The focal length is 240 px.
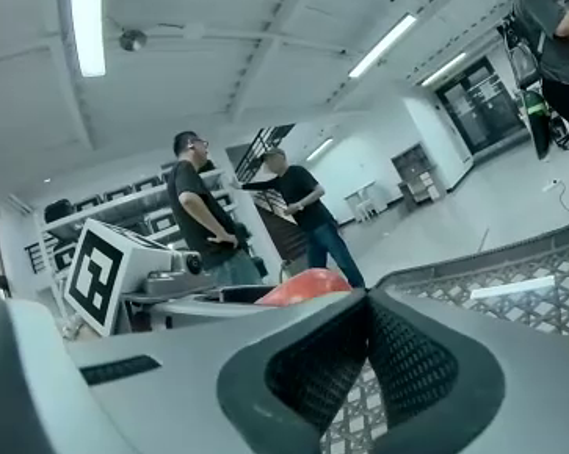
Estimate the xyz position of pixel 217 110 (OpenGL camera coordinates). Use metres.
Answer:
(-1.075, 1.645, -3.339)

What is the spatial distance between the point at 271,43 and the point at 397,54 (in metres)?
2.665

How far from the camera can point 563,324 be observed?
0.507 feet

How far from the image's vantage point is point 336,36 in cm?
248.4

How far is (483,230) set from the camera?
70.99 inches

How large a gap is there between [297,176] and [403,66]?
3814mm

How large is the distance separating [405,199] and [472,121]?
2531mm

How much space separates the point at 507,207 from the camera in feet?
5.948

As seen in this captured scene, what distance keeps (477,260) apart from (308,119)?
424.6cm

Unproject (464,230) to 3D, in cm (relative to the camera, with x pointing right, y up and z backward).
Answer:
(193.1, -13.1, -211.6)

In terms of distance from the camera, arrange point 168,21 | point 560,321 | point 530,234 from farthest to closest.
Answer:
1. point 168,21
2. point 530,234
3. point 560,321

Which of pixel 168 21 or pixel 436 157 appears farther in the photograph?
pixel 436 157

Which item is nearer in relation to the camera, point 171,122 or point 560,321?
point 560,321

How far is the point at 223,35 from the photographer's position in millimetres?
1938

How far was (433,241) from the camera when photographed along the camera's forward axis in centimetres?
248.4

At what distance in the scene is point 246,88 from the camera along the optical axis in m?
2.806

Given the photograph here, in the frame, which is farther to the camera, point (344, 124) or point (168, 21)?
point (344, 124)

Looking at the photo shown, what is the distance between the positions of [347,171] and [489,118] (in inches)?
143.56

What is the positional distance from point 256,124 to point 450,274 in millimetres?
3794

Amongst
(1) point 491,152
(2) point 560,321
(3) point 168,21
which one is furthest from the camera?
(1) point 491,152

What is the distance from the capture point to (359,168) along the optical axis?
194.79 inches

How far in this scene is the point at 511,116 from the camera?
3.169m

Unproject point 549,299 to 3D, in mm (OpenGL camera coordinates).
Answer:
(342, -129, -196)
